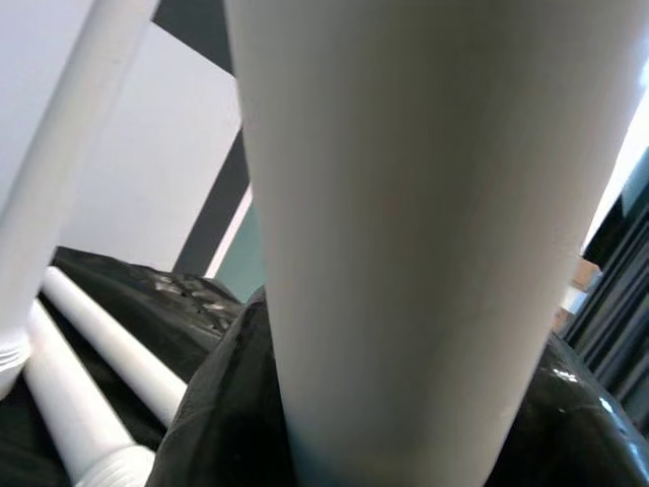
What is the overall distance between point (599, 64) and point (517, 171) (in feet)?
0.05

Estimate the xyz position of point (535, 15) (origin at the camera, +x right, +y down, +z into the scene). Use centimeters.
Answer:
(2.0, -2.2, 4.0)

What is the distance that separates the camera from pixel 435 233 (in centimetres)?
5.0

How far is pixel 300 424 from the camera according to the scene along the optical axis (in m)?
0.06

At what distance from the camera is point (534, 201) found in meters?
0.05

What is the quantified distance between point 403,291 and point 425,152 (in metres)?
0.02

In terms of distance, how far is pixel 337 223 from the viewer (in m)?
0.05

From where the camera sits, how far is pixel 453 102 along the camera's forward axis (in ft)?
0.15

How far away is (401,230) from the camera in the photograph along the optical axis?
5.1cm

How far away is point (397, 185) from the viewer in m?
0.05

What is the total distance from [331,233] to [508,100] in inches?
1.03

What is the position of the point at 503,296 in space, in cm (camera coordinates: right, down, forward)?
(2.3, 0.7, 5.4)

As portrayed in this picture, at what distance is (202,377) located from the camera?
64 millimetres

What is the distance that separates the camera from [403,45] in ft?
0.14

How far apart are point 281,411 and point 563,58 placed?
0.06 metres

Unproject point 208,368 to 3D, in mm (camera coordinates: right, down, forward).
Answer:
(-19, 20, 65)
